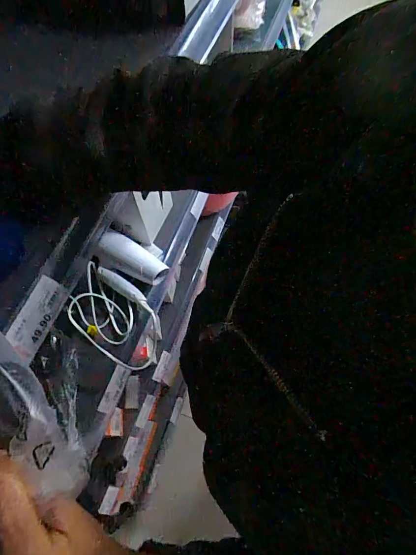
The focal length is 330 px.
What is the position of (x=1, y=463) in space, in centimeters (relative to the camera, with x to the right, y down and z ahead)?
(-12.4, 11.2, 19.7)

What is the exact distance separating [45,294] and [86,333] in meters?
0.30

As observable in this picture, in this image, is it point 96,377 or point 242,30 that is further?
point 242,30

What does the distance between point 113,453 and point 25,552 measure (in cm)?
76.7

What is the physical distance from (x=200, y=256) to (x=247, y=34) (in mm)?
757

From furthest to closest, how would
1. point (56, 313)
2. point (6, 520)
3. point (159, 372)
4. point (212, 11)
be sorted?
1. point (159, 372)
2. point (212, 11)
3. point (56, 313)
4. point (6, 520)

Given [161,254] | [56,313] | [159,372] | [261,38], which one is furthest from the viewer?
[261,38]

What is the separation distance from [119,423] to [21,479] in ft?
2.50

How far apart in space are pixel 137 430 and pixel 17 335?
710mm

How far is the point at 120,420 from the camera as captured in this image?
0.90 metres

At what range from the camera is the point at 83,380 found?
0.62m

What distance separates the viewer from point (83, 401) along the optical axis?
1.984 feet

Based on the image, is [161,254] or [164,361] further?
[164,361]

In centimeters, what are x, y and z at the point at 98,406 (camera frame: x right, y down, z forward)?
(-20.6, 24.1, 61.6)

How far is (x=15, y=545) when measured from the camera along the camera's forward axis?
183 mm

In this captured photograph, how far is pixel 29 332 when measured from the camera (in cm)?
34.4

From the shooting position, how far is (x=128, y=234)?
28.95 inches

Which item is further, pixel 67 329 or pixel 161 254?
pixel 161 254

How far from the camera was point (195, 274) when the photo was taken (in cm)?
116.4

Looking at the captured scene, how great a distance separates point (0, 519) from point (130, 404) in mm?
789

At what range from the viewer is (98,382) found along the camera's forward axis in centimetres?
63.6

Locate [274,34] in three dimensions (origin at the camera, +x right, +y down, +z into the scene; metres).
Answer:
(0.236, -0.869, 1.173)

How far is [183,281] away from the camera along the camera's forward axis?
1.16 meters
